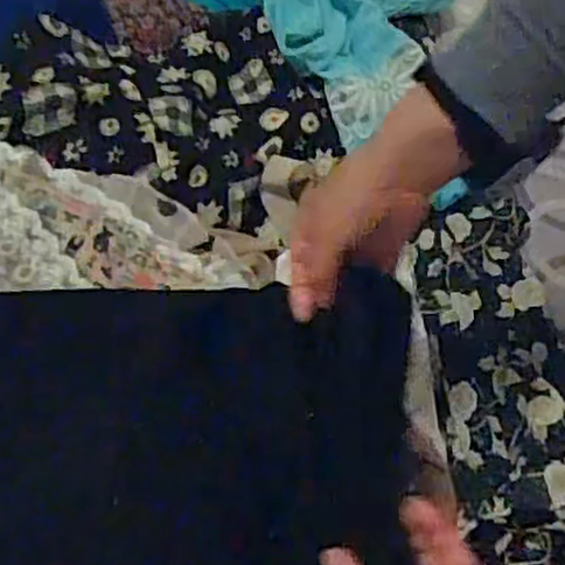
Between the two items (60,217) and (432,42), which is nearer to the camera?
(60,217)

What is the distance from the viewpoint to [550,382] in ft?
2.359

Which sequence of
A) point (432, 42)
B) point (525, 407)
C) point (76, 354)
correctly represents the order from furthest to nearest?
1. point (432, 42)
2. point (525, 407)
3. point (76, 354)

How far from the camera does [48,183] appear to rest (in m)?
0.625

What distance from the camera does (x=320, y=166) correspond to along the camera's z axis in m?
0.719

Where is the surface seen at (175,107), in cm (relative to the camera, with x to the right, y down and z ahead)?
(-9.4, -15.4, 71.0)

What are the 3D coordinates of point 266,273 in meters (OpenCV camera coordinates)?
(-0.011, -0.010, 0.682)

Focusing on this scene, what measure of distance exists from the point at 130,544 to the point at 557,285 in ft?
1.393

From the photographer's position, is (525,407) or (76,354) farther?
(525,407)

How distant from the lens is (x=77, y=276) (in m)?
0.610

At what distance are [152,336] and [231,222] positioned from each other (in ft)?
0.405

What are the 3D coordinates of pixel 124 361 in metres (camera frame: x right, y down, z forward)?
(-0.111, 0.052, 0.623)

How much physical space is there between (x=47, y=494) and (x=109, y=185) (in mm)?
218

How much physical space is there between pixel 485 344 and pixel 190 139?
1.038 ft

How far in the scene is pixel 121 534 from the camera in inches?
23.78

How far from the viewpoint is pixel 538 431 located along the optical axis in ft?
2.318

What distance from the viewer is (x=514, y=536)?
0.685 metres

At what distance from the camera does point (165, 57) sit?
2.549 ft

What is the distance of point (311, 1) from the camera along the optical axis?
2.593 ft

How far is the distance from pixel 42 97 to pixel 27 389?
0.221 metres

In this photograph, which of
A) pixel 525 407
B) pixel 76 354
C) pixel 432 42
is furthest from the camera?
pixel 432 42

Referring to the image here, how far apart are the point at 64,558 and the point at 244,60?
44.3cm
